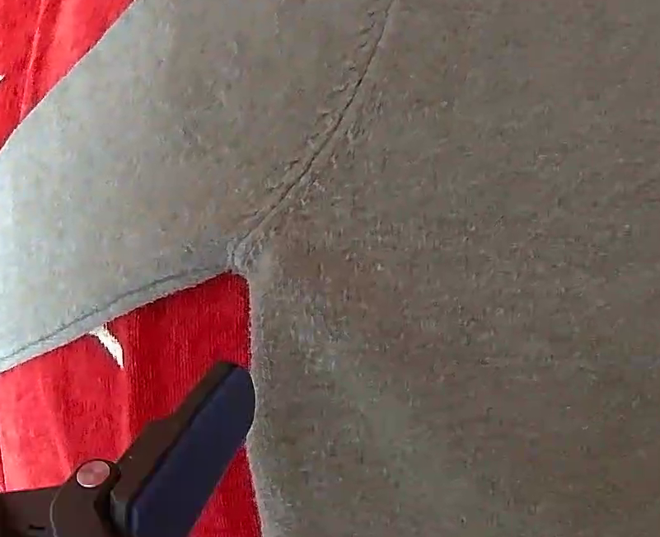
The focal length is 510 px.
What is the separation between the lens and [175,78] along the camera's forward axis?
0.694 ft

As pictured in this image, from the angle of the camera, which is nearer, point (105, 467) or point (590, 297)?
point (105, 467)

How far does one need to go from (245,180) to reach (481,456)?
128 mm

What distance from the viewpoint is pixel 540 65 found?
14.7 centimetres

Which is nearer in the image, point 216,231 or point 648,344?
point 648,344

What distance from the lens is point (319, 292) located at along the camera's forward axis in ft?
0.558

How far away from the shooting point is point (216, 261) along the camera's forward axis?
0.194 m

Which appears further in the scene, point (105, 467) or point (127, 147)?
point (127, 147)

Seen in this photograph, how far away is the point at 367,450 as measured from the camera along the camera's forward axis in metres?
0.158

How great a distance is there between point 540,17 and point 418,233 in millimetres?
87

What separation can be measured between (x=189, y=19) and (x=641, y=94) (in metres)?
0.195

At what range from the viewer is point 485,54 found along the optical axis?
0.156 m

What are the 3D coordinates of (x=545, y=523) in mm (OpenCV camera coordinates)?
(60, 80, 131)

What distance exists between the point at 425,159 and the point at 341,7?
0.074 metres

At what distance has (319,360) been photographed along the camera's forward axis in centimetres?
16.7

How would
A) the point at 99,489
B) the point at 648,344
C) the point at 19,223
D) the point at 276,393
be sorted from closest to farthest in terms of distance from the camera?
1. the point at 99,489
2. the point at 648,344
3. the point at 276,393
4. the point at 19,223

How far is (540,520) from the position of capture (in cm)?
13.2

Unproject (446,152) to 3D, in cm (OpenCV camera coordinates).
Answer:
(3.7, -3.8, 15.9)

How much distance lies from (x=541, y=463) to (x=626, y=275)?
6.2 cm

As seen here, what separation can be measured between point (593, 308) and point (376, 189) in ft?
0.261

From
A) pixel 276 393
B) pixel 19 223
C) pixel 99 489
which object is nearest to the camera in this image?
pixel 99 489

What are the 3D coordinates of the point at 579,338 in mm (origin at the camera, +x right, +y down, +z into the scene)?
(71, 22, 134)

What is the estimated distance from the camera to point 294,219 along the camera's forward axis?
0.588ft
